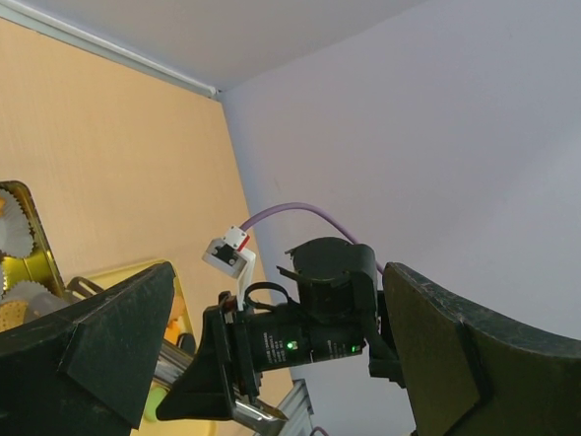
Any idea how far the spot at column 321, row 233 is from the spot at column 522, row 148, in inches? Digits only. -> 17.3
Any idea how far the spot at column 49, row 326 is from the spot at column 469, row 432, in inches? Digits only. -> 3.7
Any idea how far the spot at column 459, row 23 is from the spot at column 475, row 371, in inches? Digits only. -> 33.6
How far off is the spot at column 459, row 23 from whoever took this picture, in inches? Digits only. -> 30.0
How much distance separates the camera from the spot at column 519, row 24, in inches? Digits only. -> 28.5
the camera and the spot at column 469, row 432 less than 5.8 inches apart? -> yes
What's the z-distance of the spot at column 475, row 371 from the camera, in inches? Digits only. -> 3.0
